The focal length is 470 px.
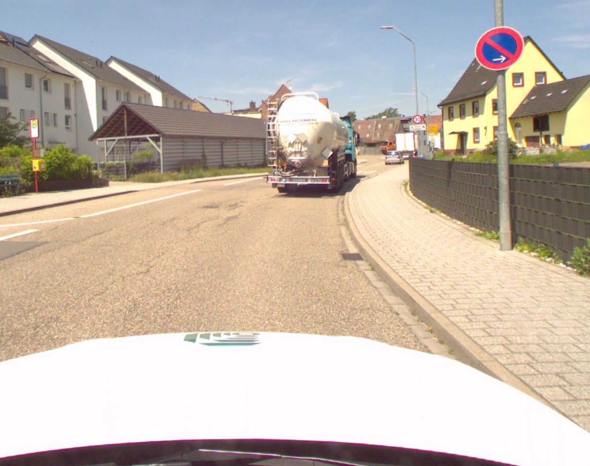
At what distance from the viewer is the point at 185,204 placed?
1495 cm

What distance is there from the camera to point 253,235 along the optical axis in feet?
30.1

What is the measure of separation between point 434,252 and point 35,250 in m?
6.21

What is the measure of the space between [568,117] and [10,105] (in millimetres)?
45988

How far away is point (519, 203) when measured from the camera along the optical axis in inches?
292

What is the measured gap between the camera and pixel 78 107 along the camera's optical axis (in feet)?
122

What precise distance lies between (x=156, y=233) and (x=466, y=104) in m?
53.7

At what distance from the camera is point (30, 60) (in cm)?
3160

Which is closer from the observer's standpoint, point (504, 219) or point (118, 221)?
point (504, 219)

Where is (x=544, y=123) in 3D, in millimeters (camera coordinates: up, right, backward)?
(10563, 23039, -47753)

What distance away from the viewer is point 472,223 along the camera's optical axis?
947 centimetres

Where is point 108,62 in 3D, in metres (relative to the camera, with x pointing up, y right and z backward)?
(18.50, -20.77, -47.34)

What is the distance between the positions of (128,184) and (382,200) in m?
13.6

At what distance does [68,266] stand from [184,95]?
54.7m

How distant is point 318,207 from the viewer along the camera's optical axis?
14216 millimetres

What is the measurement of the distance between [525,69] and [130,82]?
41442mm

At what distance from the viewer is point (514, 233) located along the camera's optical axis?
7.67 m

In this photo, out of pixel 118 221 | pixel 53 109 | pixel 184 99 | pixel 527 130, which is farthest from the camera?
pixel 184 99

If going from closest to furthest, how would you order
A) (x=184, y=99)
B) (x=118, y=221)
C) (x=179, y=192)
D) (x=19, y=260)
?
(x=19, y=260)
(x=118, y=221)
(x=179, y=192)
(x=184, y=99)

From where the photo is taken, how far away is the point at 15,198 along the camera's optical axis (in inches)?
597

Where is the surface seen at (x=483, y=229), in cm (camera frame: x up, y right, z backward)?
(13, 317, -893)

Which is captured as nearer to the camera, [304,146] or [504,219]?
[504,219]

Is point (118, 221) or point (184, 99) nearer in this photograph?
point (118, 221)
